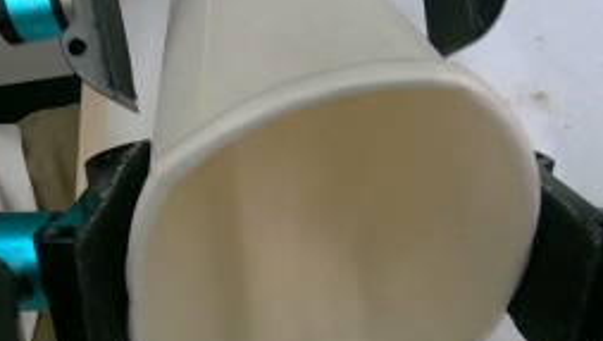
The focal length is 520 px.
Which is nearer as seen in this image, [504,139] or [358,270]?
[504,139]

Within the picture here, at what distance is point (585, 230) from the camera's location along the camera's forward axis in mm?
81

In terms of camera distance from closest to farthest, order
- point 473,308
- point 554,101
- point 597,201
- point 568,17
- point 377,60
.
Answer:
point 377,60, point 473,308, point 597,201, point 554,101, point 568,17

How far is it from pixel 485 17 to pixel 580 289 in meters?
0.066

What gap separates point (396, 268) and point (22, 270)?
7.1 cm

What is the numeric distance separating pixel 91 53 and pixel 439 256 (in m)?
0.085

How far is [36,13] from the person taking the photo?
0.109 metres

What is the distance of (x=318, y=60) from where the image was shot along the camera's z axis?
73 mm

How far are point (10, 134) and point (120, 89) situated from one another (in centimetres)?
26.9

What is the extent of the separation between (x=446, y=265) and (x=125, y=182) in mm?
61

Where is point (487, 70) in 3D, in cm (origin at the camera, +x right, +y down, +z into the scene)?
(9.2, -5.0, 26.8)

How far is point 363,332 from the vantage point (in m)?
0.106

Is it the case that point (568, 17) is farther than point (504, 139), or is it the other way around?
point (568, 17)

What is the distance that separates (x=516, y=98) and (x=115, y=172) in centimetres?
22.1

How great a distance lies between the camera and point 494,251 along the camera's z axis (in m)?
0.092

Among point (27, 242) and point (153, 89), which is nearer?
point (27, 242)

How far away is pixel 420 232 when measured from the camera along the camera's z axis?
0.339ft

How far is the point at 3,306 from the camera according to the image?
63 millimetres

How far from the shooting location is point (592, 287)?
8.0 cm

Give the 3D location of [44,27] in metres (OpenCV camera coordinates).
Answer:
(-0.055, -0.031, 0.110)

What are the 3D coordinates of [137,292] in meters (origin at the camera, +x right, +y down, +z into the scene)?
(-0.027, 0.020, 0.082)

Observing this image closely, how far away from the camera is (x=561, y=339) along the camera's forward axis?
8.4cm

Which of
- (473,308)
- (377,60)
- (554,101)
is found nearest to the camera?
(377,60)
